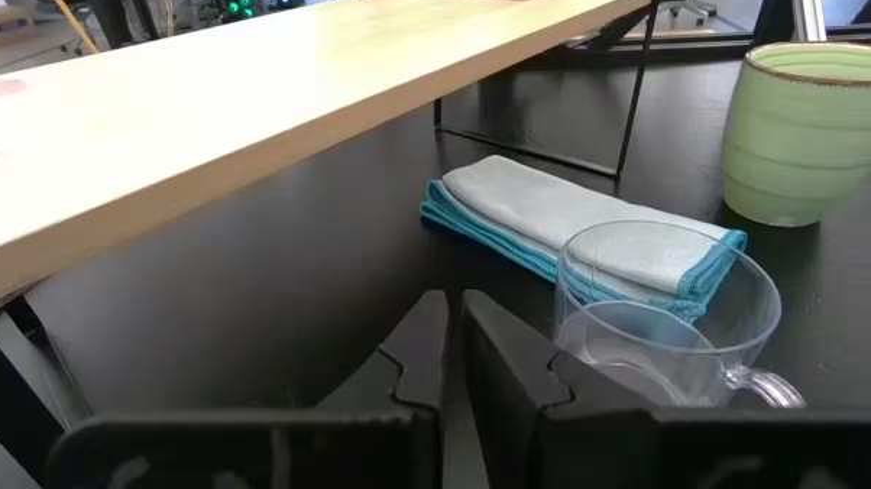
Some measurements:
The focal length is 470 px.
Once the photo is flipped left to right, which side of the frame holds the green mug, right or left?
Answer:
left
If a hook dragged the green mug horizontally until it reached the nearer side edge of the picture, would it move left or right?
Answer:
right
